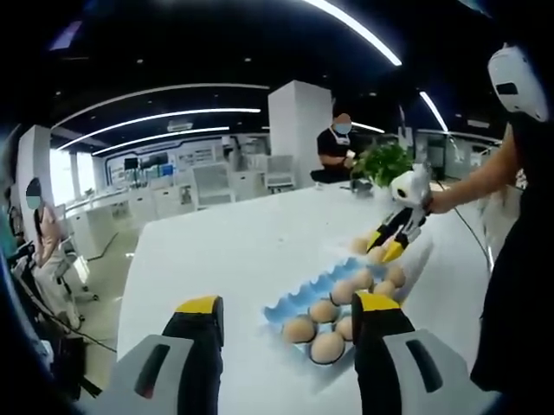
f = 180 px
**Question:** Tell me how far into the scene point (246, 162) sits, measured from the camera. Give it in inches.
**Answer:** 137.8 inches.

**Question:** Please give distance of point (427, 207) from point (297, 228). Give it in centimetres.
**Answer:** 43.9 centimetres.

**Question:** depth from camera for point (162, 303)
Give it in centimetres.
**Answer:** 29.1 centimetres.

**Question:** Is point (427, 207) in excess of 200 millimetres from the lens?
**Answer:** Yes.

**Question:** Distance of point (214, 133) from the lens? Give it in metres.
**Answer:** 5.343 metres.

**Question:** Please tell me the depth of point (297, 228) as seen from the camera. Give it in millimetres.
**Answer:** 649 millimetres.

